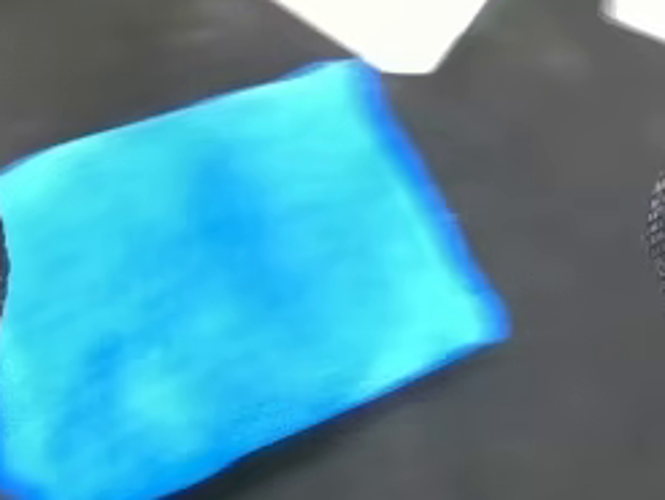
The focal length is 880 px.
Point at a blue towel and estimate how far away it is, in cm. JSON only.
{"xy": [247, 282], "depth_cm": 28.4}
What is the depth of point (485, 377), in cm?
32.7
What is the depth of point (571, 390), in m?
0.33
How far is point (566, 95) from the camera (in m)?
0.38
